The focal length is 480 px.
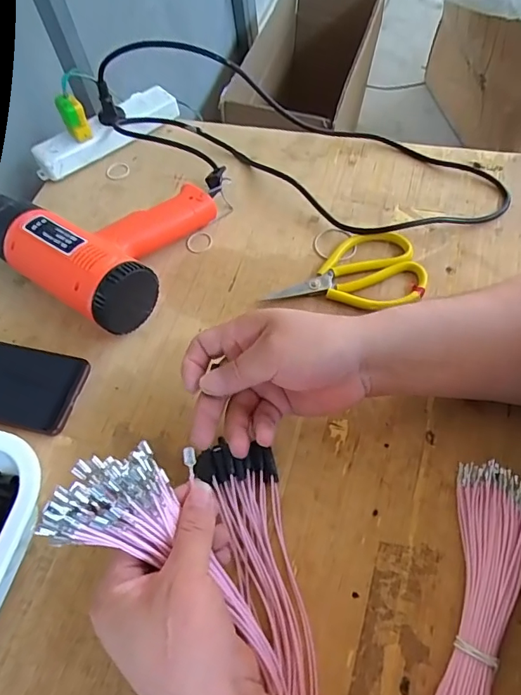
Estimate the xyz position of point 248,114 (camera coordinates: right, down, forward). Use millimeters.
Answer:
(-26, -512, 1058)

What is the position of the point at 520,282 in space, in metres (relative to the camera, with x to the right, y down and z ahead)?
(0.208, -0.052, 0.384)

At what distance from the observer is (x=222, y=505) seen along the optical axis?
1.241 ft

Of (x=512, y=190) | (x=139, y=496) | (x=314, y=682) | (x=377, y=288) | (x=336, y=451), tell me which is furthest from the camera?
(x=512, y=190)

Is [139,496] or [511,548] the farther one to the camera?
[511,548]

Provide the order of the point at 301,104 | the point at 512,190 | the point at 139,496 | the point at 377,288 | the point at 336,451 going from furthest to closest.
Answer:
the point at 301,104 → the point at 512,190 → the point at 377,288 → the point at 336,451 → the point at 139,496

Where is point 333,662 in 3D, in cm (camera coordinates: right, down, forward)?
(5.0, 21.6, 33.0)

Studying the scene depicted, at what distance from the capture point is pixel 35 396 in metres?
0.445

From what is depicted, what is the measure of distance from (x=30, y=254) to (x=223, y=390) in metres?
0.250

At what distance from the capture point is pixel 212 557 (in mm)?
317

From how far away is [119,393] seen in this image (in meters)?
0.448

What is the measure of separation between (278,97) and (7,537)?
1634 mm

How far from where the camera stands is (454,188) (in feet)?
1.791

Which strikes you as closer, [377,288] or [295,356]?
[295,356]

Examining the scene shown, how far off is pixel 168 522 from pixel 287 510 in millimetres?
119

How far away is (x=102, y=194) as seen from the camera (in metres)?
0.584

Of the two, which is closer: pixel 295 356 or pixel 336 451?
pixel 295 356

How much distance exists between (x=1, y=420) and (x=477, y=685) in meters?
0.417

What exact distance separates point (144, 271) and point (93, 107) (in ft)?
1.019

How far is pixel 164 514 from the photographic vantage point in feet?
0.961

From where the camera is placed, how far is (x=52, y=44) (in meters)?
0.563

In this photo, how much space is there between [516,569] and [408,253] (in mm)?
296

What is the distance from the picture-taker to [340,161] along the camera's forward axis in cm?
58.1
